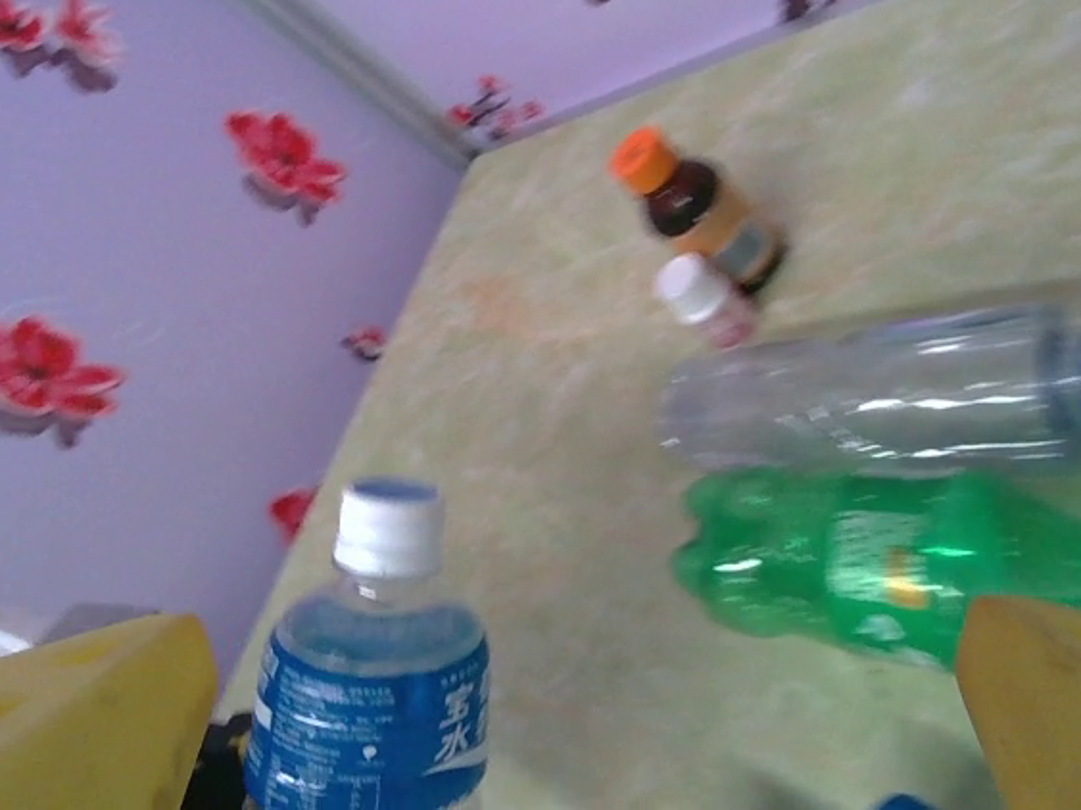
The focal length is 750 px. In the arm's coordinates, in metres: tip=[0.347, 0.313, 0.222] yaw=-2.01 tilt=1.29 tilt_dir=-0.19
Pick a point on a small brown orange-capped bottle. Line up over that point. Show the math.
Small brown orange-capped bottle: pixel (696, 206)
Spot straight below the gripper: below the picture
Gap right in the picture ≈ -0.034 m
Gap up in the picture ≈ 0.253 m
Picture right, in the arm's axes = (cos(yaw), sin(yaw)) = (cos(-2.01), sin(-2.01)) = (-0.425, -0.905)
Picture up, in the arm's axes = (-sin(yaw), cos(yaw)) = (0.905, -0.425)
Move = gap right × picture right + gap up × picture up = -0.034 × (-0.425, -0.905) + 0.253 × (0.905, -0.425) = (0.243, -0.077) m
Target = tip + move = (0.347, 0.313) + (0.243, -0.077) = (0.590, 0.236) m
Length of the move = √(0.243² + (-0.077)²) = 0.255 m
Lined up before moving (within 0.02 m)? 0.255 ≥ 0.02, so no
